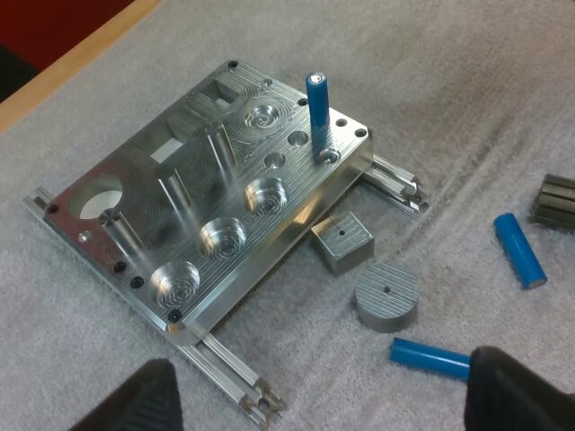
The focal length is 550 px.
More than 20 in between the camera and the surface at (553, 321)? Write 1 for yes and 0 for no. 0
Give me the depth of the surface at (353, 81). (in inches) approximately 23.8 in
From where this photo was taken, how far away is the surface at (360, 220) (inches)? approximately 19.8 in
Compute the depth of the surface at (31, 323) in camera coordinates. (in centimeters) approximately 48.5 cm
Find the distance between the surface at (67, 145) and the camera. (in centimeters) approximately 60.5 cm
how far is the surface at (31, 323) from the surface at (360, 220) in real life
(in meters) approximately 0.306 m
